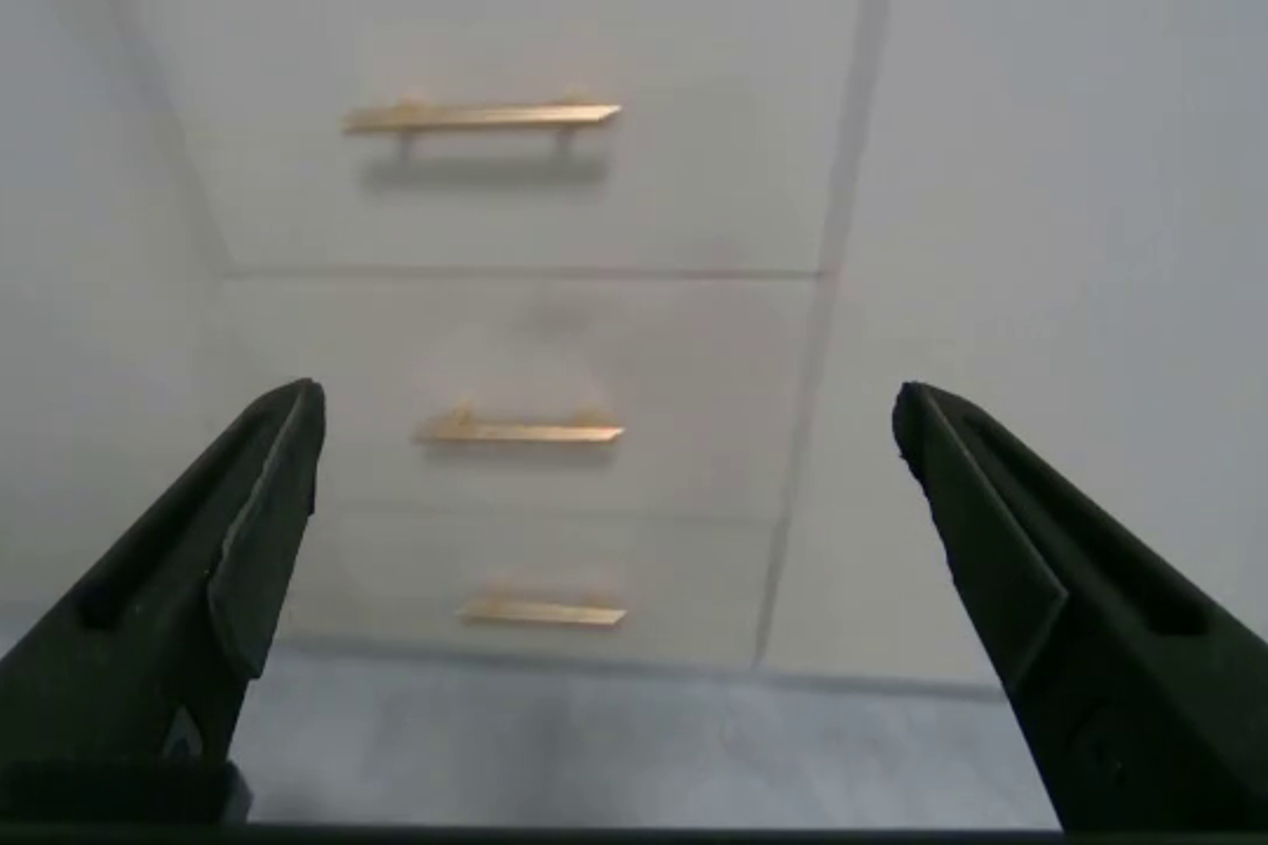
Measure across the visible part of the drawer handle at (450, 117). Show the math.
Actual span ≈ 15.3 cm
Opposite edges: (346, 117), (611, 117)
Apparent span = 611 - 346 = 265 px
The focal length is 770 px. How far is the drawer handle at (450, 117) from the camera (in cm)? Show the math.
Distance from the camera = focal length · actual span / apparent span = 770 · 15.3 / 265 = 44.5 cm
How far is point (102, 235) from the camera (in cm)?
52.6
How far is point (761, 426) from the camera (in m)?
0.568
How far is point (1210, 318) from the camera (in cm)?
46.4
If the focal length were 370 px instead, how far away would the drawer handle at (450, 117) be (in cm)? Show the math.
Distance from the camera = focal length · actual span / apparent span = 370 · 15.3 / 265 = 21.4 cm
